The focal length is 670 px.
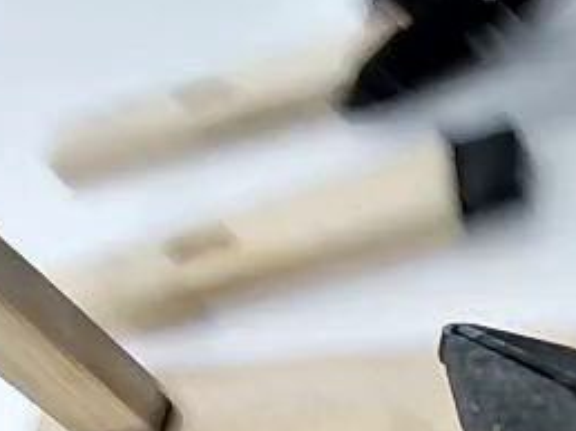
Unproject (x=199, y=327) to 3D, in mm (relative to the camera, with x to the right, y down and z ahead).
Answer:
(-38, 49, 289)

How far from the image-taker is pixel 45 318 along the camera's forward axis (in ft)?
0.732

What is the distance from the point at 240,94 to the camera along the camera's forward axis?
377 millimetres

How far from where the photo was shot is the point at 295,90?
0.361 metres

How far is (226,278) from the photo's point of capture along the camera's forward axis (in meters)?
0.298

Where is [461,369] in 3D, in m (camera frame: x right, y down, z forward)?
(0.024, 0.022, 0.095)

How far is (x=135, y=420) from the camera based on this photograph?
0.813 ft

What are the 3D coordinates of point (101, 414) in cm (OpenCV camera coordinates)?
(-7.2, 7.6, 24.7)

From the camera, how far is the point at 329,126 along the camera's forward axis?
1.140 ft

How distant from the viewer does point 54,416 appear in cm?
25.1

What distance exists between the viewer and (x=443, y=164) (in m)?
0.291

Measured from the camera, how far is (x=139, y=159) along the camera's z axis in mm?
387
